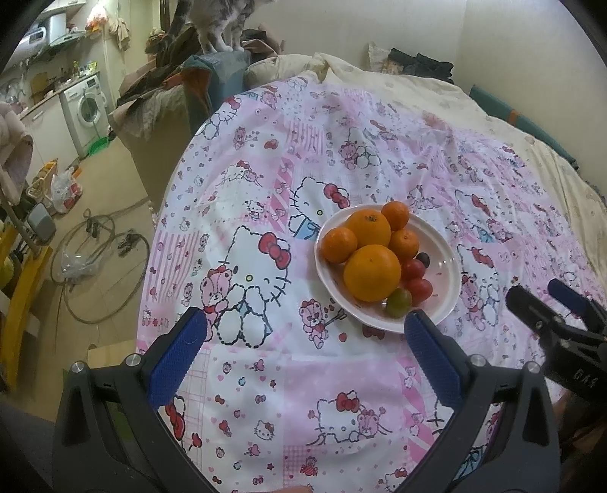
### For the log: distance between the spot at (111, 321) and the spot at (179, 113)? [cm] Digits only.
78.0

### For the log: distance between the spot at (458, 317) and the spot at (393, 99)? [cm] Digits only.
86.3

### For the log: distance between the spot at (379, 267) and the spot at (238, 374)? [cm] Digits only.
17.3

